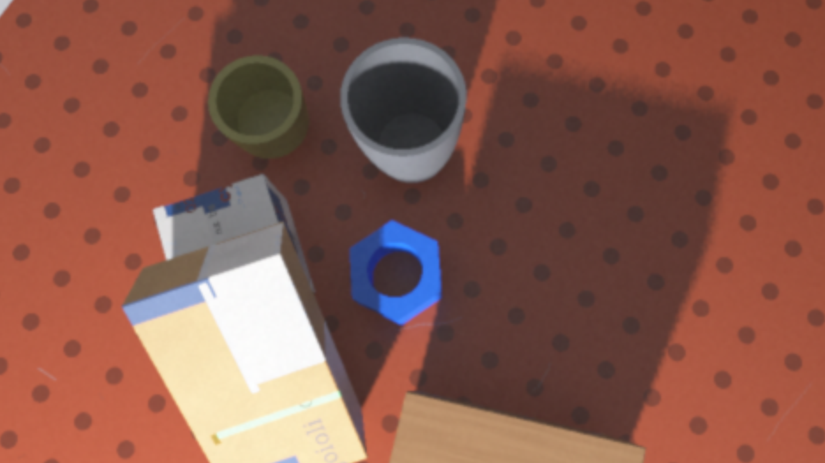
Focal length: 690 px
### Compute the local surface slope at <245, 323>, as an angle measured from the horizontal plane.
approximately 35 deg

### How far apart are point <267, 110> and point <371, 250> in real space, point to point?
approximately 92 mm

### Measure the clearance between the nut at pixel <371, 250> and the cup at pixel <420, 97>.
approximately 20 mm

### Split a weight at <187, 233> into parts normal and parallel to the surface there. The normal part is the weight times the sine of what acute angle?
approximately 90 deg

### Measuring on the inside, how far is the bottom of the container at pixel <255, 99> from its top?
approximately 24 mm

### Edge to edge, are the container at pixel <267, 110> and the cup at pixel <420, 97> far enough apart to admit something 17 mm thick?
yep

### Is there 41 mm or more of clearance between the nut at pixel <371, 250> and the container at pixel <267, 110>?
yep

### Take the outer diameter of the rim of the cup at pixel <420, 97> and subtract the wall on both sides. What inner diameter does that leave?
approximately 44 mm

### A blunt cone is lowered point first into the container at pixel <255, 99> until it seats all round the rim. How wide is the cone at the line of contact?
approximately 35 mm

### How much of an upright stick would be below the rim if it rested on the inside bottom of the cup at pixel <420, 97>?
approximately 55 mm

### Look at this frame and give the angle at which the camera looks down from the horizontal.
approximately 77 deg

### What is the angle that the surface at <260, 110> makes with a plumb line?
approximately 90 deg

